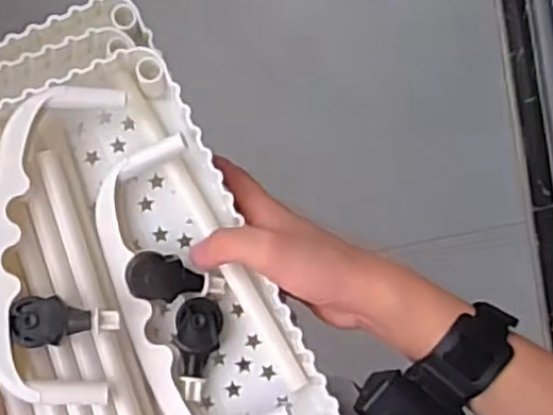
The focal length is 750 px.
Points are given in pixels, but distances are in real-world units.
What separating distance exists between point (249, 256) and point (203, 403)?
100 millimetres

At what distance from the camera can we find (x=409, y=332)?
429 millimetres

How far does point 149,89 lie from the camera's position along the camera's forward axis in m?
0.484

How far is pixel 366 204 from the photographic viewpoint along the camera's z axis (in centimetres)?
187.6

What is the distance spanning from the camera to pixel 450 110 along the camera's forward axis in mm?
1750

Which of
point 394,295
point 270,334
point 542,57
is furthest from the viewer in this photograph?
point 542,57

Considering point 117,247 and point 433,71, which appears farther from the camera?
point 433,71

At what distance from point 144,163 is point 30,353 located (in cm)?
13.3

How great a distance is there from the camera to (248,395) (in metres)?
0.461

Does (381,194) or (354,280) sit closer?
(354,280)

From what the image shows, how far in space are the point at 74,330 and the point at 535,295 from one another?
4.845 feet

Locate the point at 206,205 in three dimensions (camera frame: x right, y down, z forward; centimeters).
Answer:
(-4.4, -0.1, 47.2)

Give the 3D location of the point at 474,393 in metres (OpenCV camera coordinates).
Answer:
(0.112, 0.105, 0.425)

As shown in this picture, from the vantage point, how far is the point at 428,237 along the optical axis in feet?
5.958

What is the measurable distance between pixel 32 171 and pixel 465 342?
0.273 meters

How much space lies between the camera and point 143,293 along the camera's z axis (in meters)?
0.449

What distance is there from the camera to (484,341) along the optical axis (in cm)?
42.2

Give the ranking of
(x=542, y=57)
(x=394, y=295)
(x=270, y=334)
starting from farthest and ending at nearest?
(x=542, y=57), (x=270, y=334), (x=394, y=295)

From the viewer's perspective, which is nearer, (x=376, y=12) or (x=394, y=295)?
(x=394, y=295)

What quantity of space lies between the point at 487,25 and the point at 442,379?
1405mm

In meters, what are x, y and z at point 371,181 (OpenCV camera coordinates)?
(0.234, -0.064, 1.861)

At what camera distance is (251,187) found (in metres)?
0.482

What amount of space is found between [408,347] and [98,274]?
191 mm
